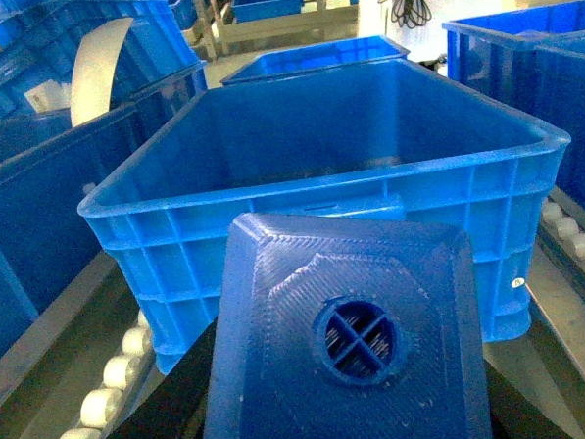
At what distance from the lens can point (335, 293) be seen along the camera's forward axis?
0.062 m

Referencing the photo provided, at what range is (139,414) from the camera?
66mm

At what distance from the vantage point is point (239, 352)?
0.062m

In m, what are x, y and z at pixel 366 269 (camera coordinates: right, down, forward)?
(0.012, 0.008, 0.063)

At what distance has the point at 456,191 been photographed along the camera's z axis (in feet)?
0.784

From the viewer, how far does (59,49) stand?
0.674 meters

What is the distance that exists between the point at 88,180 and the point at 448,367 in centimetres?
54.9

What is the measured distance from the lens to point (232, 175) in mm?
664

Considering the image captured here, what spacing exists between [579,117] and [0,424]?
0.640m

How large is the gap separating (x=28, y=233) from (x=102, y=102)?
0.873ft

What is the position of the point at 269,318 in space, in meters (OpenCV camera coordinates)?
(-0.004, 0.016, 0.062)

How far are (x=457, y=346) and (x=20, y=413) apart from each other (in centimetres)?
38.8

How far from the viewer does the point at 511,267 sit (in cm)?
27.5

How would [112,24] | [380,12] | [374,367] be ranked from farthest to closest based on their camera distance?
[380,12] → [112,24] → [374,367]

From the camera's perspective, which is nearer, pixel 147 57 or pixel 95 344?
pixel 95 344

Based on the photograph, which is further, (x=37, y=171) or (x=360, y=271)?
(x=37, y=171)

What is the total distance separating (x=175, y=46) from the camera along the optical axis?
91.8cm

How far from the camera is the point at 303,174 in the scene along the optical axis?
67.3cm

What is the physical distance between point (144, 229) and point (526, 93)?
576 mm

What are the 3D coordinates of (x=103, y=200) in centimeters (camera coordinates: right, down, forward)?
(-13.2, -1.3, 27.6)

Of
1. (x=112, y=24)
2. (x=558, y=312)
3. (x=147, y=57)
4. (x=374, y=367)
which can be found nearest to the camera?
(x=374, y=367)

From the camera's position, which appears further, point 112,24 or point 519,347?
point 112,24
